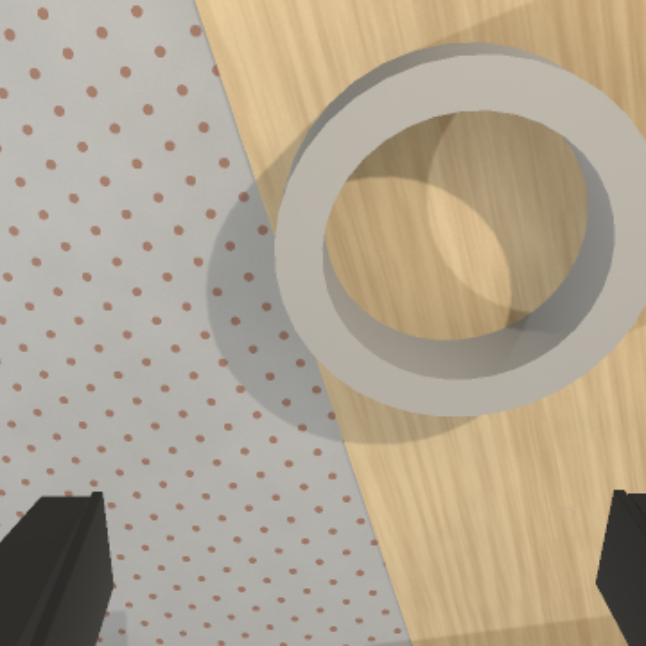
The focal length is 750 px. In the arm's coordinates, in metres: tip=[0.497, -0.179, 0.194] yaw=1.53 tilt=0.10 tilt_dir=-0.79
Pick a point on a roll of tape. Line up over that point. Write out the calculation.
Roll of tape: at (519, 347)
Spot straight below the gripper: (351, 240)
Gap right in the picture ≈ 0.050 m
Gap up in the picture ≈ -0.027 m
Picture right, in the arm's axes = (cos(yaw), sin(yaw)) = (cos(1.53), sin(1.53)) = (0.041, 0.999)
Picture up, in the arm's axes = (-sin(yaw), cos(yaw)) = (-0.999, 0.041)
Move = gap right * picture right + gap up * picture up = 0.050 * (0.041, 0.999) + (-0.027) * (-0.999, 0.041) = (0.029, 0.049) m
Target = tip + move = (0.497, -0.179) + (0.029, 0.049) = (0.526, -0.130) m
Distance to move = sqrt(0.029^2 + 0.049^2) = 0.057 m
Lined up to begin with (within 0.02 m)? 0.057 >= 0.02, so no
